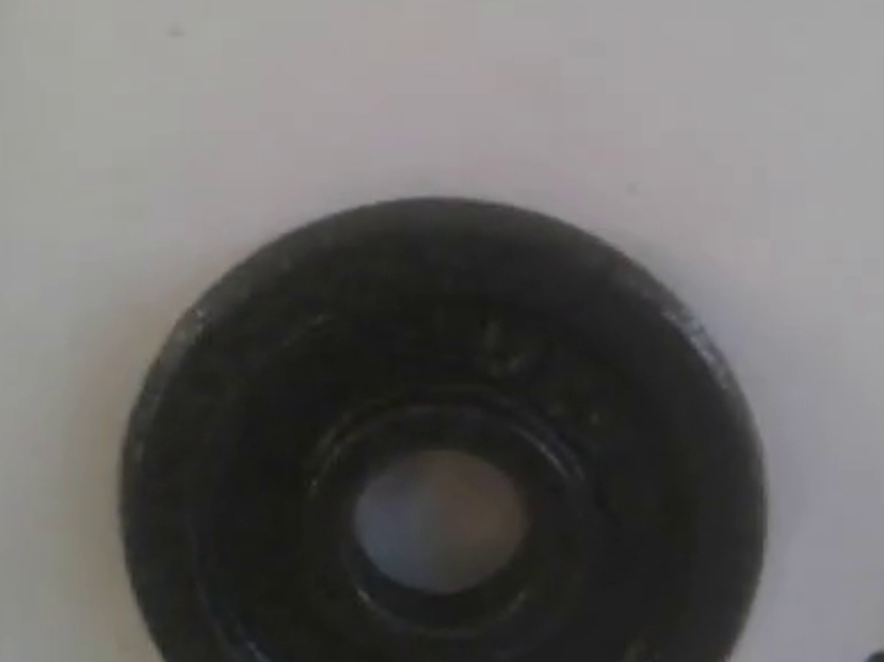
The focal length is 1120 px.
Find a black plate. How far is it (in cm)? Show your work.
Location: (442, 503)
Opposite edges: (122, 507), (764, 507)
Size in the image = 764 - 122 = 642 px
Actual size: about 9.4 cm
Depth = focal length * actual size / size in the image = 1120 * 9.4 / 642 = 16.4 cm
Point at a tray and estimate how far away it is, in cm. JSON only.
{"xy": [19, 170], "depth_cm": 16.8}
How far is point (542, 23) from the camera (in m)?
0.16
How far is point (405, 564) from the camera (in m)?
0.18
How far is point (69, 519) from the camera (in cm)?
17.9
